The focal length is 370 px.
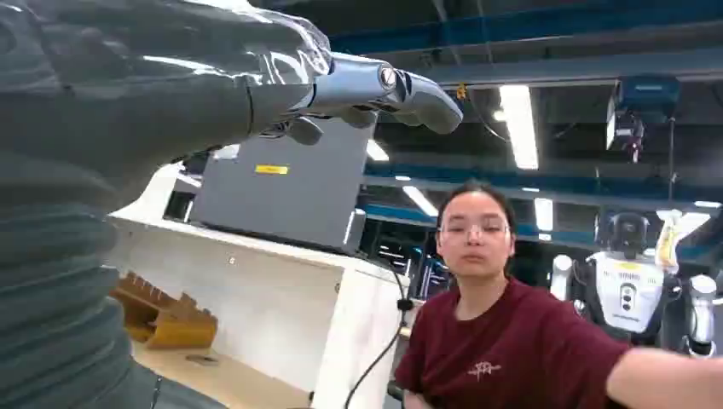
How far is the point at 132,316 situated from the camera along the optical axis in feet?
2.49

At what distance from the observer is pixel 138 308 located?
0.76 meters
